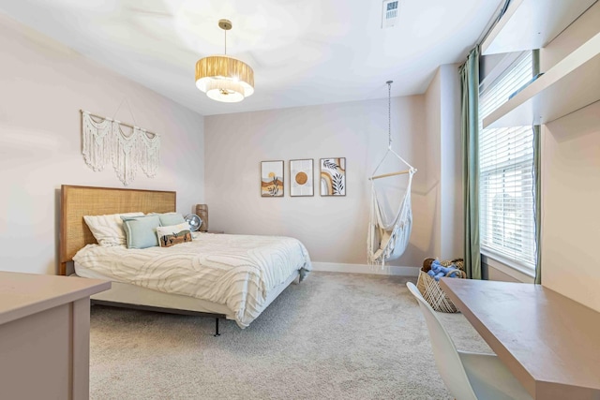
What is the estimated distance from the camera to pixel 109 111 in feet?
9.87

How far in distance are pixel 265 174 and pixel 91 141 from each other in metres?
2.30

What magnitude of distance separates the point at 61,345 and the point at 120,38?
277cm

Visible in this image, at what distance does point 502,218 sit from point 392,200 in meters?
1.71

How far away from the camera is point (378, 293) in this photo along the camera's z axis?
310 centimetres

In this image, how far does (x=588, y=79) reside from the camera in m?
0.75

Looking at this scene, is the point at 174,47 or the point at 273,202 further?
the point at 273,202

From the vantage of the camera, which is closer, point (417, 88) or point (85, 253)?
point (85, 253)

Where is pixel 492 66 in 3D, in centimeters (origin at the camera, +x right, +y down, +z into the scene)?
(173, -120, 239)

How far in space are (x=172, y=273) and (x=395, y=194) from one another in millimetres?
3078

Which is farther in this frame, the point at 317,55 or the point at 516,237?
the point at 317,55

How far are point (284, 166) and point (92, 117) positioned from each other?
98.0 inches

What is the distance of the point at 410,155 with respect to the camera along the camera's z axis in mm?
3875

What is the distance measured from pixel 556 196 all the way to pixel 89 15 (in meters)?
3.27

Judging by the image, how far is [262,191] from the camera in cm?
445

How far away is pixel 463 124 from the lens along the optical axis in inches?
109

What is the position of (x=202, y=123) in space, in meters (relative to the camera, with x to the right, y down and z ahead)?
(-1.72, -1.35, 4.69)

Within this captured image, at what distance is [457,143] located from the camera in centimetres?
297

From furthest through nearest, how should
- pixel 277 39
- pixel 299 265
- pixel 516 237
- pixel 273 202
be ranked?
pixel 273 202, pixel 299 265, pixel 277 39, pixel 516 237

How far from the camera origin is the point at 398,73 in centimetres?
317

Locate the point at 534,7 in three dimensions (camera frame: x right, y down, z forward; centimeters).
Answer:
(80, -66, 91)

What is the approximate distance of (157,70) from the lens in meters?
3.04

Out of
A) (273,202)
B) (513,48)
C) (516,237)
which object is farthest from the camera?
(273,202)
